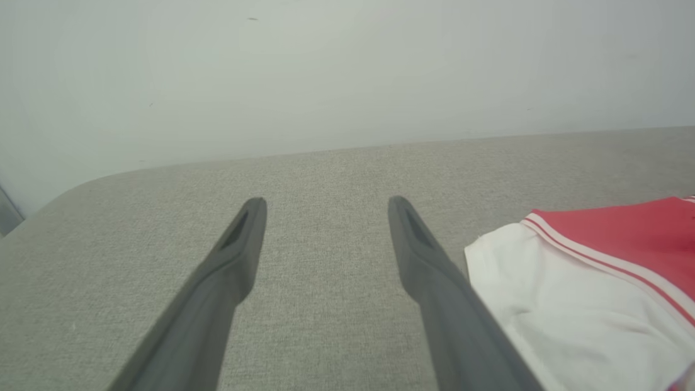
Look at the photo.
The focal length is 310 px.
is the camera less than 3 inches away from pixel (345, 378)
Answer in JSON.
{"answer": false}
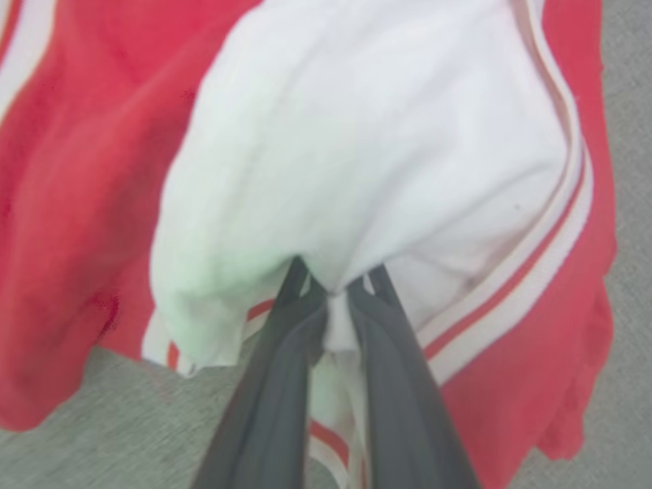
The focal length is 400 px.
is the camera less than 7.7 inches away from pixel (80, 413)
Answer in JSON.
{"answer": true}
